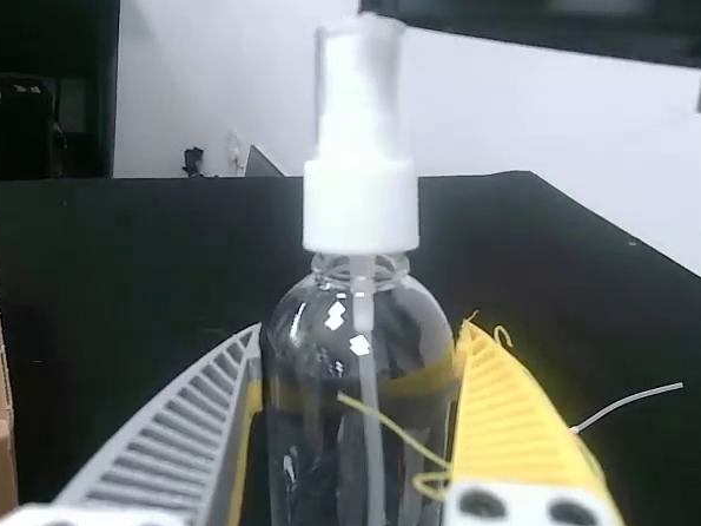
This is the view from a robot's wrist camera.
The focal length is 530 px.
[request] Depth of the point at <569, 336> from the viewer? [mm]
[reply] ~467 millimetres
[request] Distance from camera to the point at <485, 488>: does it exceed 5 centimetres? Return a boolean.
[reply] true
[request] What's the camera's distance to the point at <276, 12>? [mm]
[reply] ~1133 millimetres
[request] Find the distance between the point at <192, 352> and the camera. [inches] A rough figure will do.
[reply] ~13 inches
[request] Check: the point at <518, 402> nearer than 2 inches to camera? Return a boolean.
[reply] false
